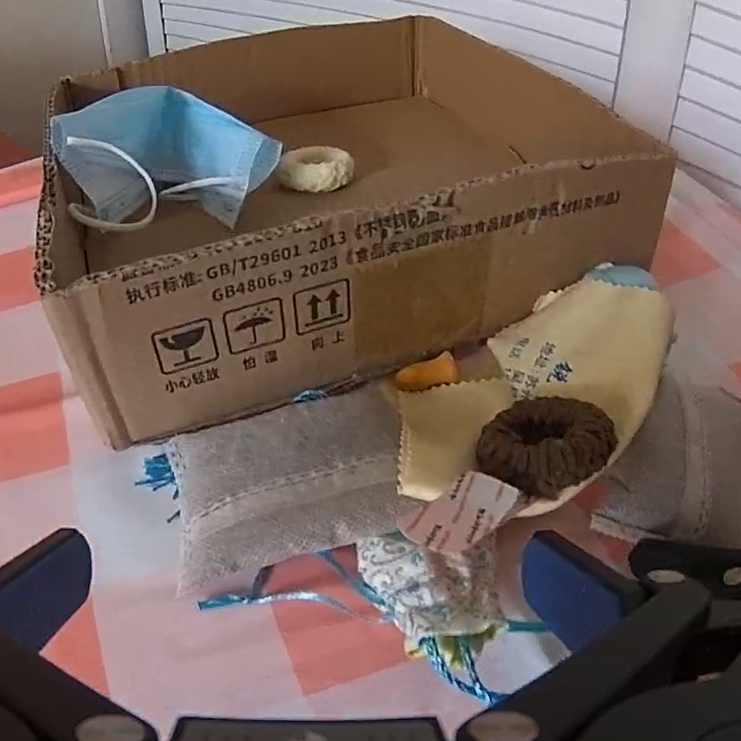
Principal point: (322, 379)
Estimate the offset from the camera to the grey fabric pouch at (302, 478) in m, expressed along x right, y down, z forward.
(-0.002, 0.031, 0.209)
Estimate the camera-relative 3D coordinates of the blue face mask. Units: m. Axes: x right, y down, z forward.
(-0.087, -0.093, 0.281)
